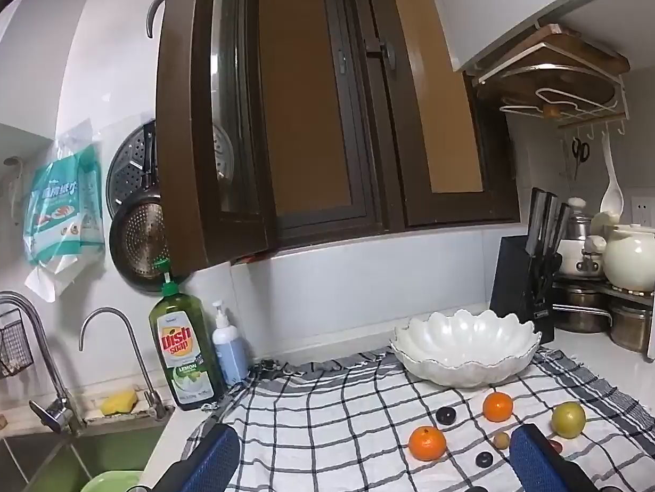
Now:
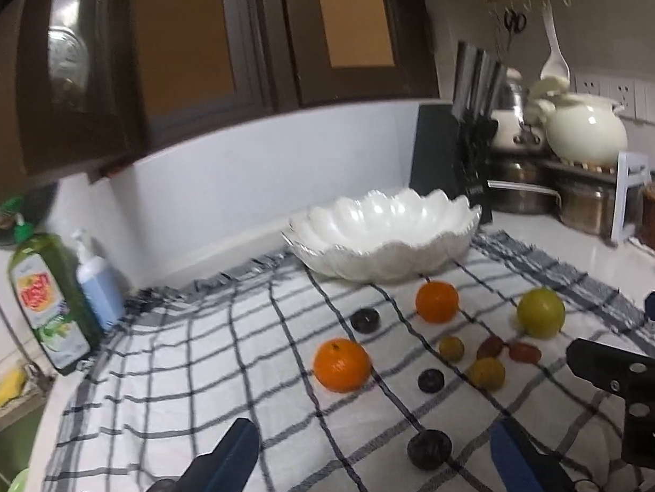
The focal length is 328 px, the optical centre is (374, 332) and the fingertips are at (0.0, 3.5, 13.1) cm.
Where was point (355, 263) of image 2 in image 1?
[444, 373]
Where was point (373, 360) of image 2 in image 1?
[448, 442]
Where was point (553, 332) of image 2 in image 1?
[575, 433]
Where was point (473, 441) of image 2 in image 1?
out of view
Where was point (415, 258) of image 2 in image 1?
[487, 373]
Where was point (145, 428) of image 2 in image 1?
[272, 464]
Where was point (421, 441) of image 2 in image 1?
out of view
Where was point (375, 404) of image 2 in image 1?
[445, 470]
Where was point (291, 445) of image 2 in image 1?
[387, 488]
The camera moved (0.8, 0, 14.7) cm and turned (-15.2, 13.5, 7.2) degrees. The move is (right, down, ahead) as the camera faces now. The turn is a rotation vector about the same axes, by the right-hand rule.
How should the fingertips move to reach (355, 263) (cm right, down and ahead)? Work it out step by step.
Match in image 1: (444, 373)
Lens distortion: too large to triangulate
Depth ≈ 36.5 cm
Right of the camera = (x - centre x) × depth / focal length = (355 - 374) × 36.5 / 328 = -2.1 cm
Down from the camera = (y - centre y) × depth / focal length = (263 - 332) × 36.5 / 328 = -7.7 cm
Offset = (right, down, depth) - fingertips = (-2.1, -7.7, 36.5) - (0.0, 3.5, 13.1) = (-2.1, -11.2, 23.4) cm
Between the fingers? no
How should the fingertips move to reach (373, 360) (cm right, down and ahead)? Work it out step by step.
Match in image 1: (448, 442)
Lens distortion: too large to triangulate
Depth ≈ 30.0 cm
Right of the camera = (x - centre x) × depth / focal length = (373 - 374) × 30.0 / 328 = -0.1 cm
Down from the camera = (y - centre y) × depth / focal length = (360 - 332) × 30.0 / 328 = 2.6 cm
Offset = (right, down, depth) - fingertips = (-0.1, 2.6, 30.0) - (0.0, 3.5, 13.1) = (-0.1, -0.9, 16.9) cm
Between the fingers? no
